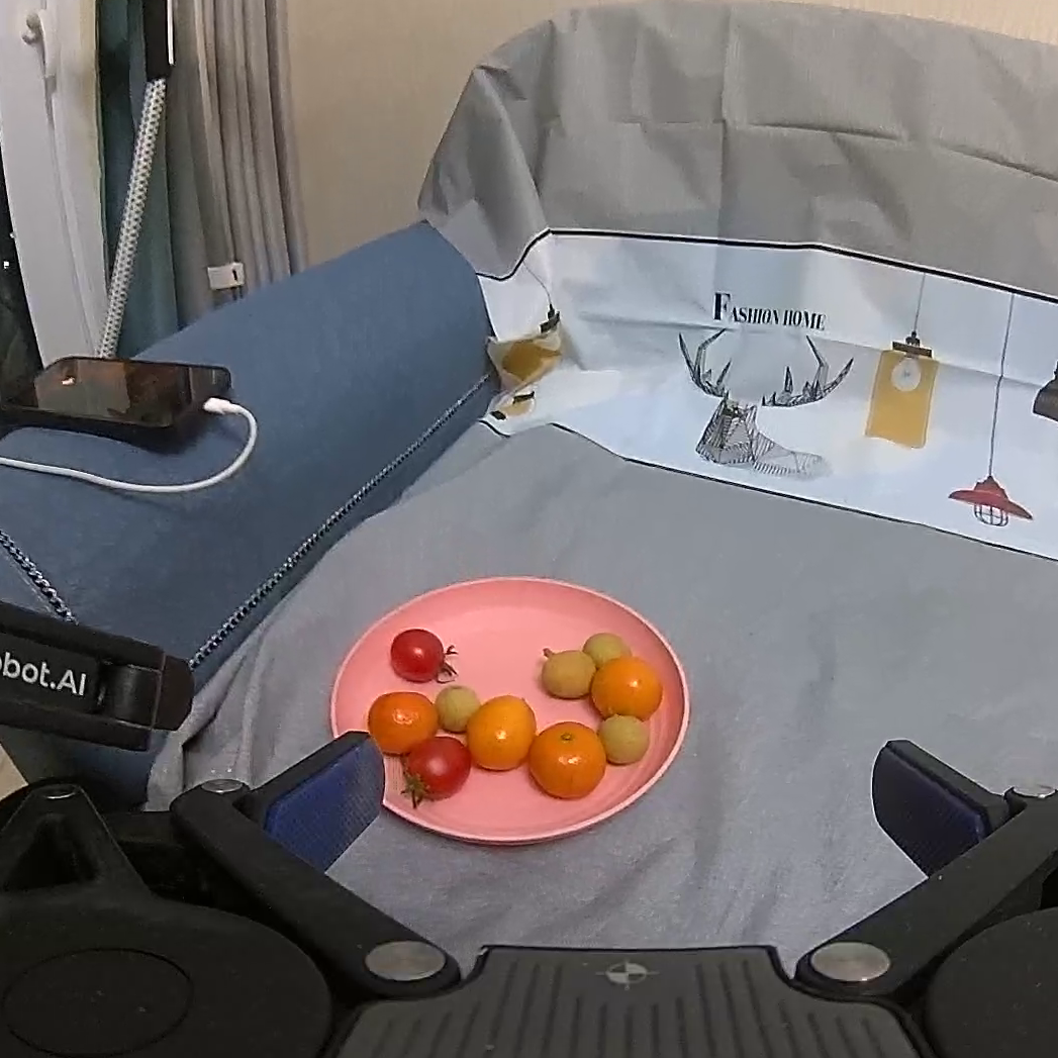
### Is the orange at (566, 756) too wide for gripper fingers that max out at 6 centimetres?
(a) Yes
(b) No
b

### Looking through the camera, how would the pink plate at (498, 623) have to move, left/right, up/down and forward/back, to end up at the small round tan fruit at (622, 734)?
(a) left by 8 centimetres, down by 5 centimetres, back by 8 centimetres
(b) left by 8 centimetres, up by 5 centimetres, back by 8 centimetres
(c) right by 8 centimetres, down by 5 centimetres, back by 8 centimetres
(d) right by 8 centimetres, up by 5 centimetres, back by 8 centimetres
c

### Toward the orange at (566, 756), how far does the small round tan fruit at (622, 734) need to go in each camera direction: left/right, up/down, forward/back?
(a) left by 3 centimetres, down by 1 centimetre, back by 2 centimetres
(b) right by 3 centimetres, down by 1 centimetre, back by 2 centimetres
a

